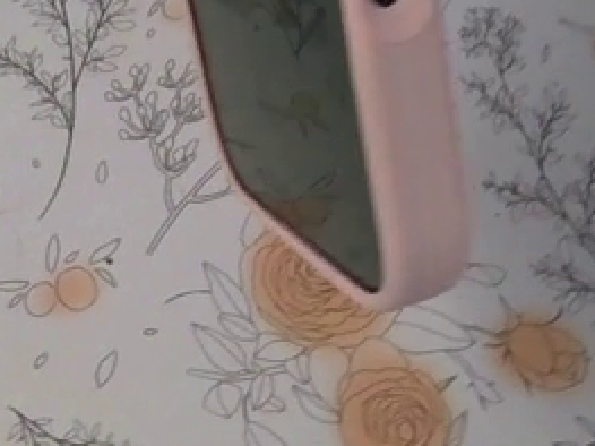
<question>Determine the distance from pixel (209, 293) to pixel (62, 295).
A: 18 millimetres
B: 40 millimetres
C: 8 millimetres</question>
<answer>B: 40 millimetres</answer>
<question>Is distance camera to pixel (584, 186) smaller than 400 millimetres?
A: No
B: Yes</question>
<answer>B: Yes</answer>
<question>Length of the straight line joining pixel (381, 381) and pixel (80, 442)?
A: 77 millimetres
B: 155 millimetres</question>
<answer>A: 77 millimetres</answer>
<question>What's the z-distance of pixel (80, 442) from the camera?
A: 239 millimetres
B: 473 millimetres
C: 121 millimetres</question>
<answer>A: 239 millimetres</answer>
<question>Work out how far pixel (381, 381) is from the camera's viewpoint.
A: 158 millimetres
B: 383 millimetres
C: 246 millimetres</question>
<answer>C: 246 millimetres</answer>
